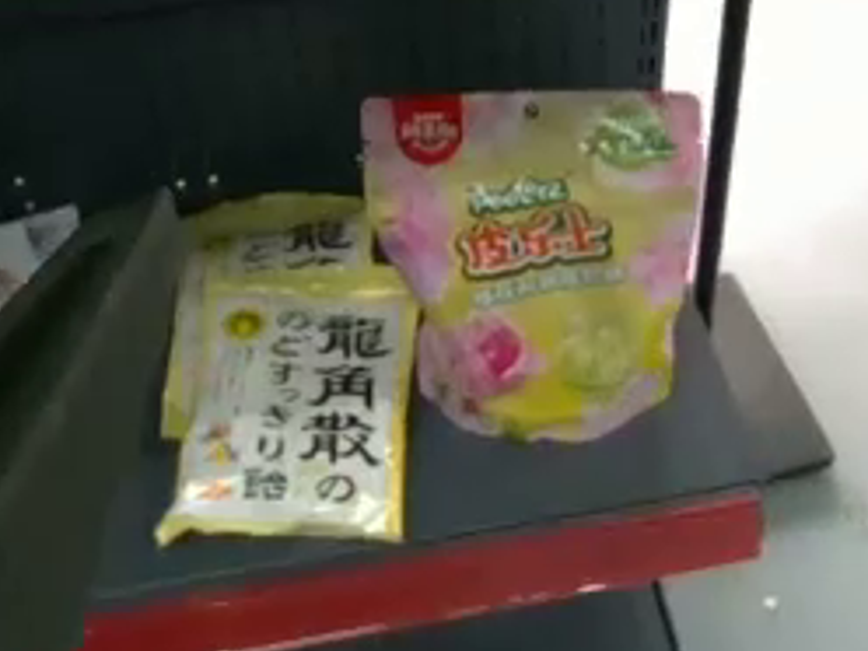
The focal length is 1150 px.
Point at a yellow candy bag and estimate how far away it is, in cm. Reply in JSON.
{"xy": [537, 187], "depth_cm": 58.6}
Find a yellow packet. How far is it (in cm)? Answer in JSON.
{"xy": [295, 446], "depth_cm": 64.1}
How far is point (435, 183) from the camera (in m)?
0.586
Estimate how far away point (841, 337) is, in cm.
137.7
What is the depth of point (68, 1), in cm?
67.8
